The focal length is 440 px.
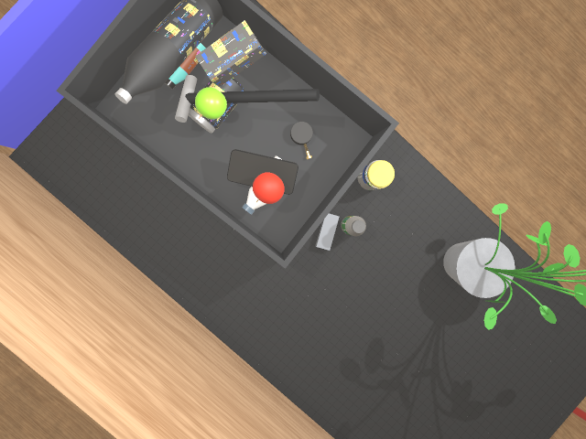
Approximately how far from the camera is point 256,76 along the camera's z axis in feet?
3.620

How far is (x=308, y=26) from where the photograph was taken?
5.861ft

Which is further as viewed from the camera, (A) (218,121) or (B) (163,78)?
(A) (218,121)

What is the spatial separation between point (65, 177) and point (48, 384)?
3.555 ft

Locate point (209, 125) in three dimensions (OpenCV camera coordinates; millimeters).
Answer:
(-195, -218, 1031)

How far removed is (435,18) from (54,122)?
1.501m

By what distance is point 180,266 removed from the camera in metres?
1.103

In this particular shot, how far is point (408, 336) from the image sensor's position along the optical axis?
1145mm

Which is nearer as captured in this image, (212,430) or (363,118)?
(212,430)

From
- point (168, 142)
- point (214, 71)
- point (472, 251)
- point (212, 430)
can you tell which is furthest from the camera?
point (168, 142)

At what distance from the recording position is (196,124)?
1.096 m

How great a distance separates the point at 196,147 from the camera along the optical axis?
109.7 cm

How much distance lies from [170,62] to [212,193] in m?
0.317

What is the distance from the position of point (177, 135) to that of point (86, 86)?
22.3cm

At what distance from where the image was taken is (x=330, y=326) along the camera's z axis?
113.1cm

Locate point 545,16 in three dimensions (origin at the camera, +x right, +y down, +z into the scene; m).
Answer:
(1.053, -0.846, 1.851)

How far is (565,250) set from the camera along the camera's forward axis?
0.761 metres
